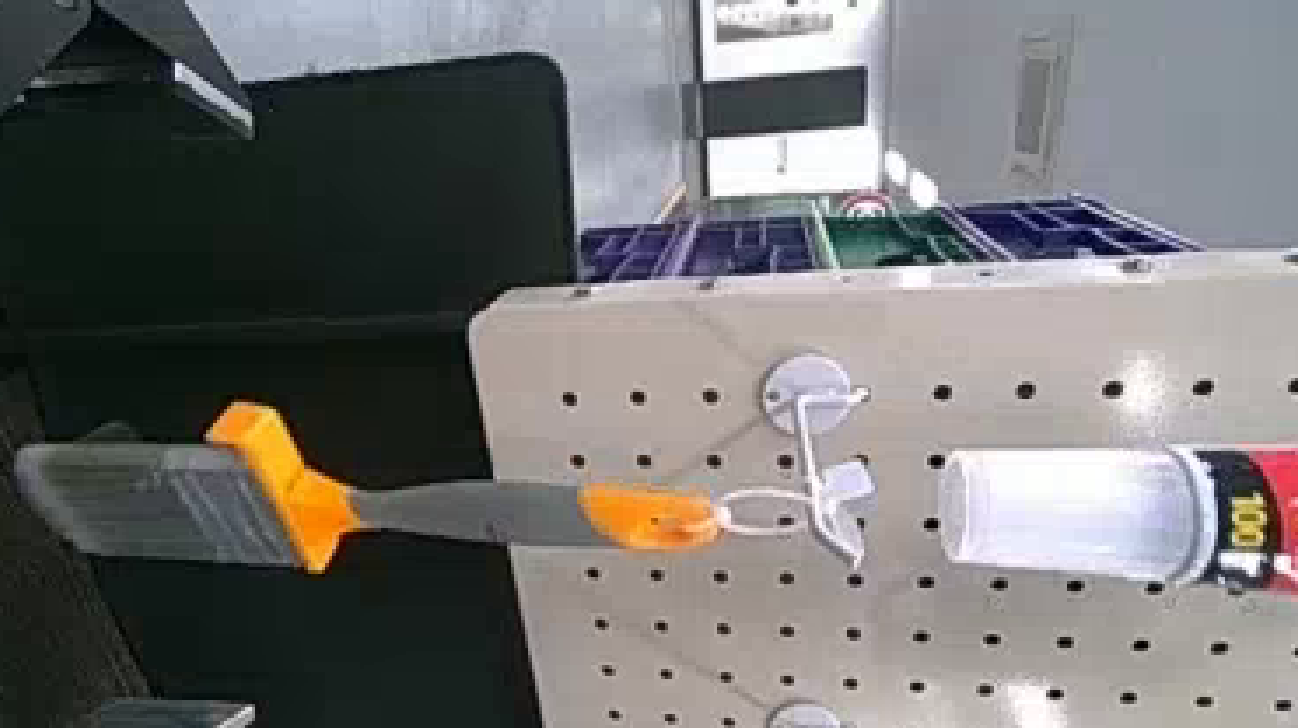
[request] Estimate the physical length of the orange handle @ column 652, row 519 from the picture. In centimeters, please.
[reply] 4.1 cm
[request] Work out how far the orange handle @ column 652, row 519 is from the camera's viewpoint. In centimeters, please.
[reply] 23.2 cm
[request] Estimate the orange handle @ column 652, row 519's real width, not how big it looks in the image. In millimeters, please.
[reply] 17 mm
